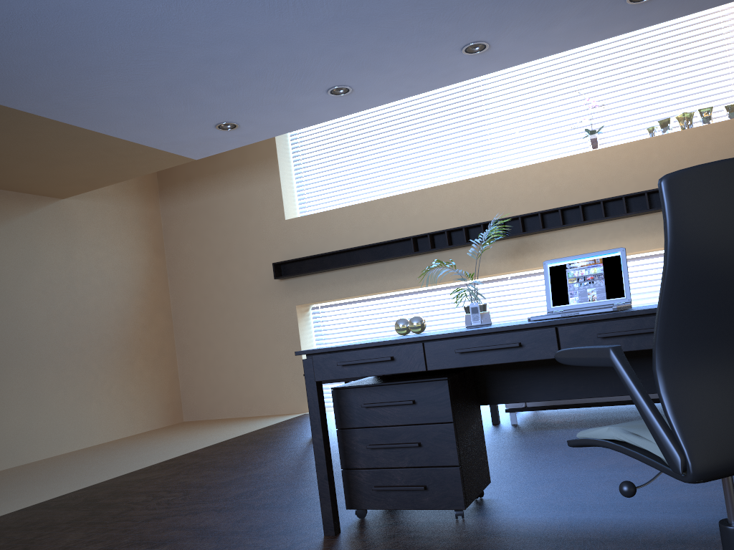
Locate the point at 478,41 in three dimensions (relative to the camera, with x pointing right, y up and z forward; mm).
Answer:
(850, 1912, 4844)

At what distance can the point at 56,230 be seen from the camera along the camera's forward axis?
7638 mm

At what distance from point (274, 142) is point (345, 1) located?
4.58 m

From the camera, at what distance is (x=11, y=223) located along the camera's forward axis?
280 inches

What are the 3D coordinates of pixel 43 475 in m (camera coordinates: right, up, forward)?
(-3.03, -1.72, 5.94)

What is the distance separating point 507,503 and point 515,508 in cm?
10

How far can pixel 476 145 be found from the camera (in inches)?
301

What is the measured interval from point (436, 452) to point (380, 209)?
5.10 metres

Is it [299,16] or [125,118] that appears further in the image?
[125,118]

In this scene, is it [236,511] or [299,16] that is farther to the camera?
[299,16]

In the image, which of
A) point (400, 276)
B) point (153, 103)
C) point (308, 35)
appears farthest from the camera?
point (400, 276)

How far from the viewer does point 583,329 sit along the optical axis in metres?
2.52

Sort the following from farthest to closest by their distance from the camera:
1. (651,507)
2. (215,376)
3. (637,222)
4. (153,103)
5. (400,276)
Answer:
(215,376), (400,276), (637,222), (153,103), (651,507)

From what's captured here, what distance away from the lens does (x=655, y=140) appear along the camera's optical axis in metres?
6.48

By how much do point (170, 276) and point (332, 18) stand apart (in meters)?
5.88

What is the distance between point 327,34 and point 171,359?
5962mm

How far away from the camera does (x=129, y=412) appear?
27.0 ft

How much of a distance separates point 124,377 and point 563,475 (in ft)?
20.7

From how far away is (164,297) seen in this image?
29.9 feet

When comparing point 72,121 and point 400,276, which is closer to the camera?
point 72,121

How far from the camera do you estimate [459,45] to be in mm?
4879

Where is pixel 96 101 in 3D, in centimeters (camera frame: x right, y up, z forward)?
(-215, 151, 504)

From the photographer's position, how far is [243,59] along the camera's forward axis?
4.64 meters
